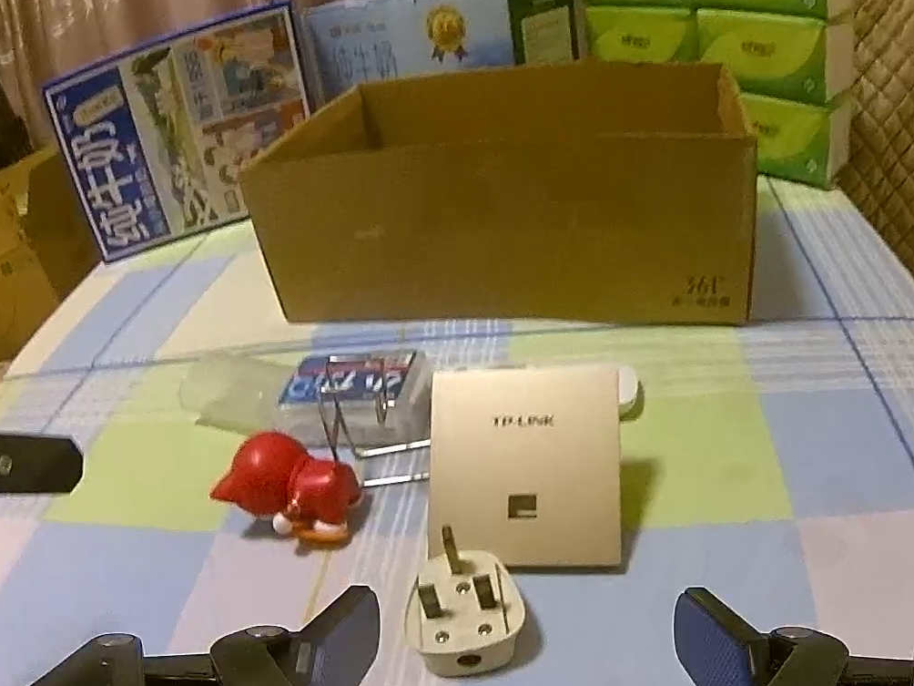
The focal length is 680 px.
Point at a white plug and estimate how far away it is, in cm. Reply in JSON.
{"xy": [465, 606], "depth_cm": 26.2}
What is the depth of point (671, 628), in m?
0.266
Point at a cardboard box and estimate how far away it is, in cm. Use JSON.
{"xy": [582, 191], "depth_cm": 37.5}
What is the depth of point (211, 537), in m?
0.331
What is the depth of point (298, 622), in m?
0.286
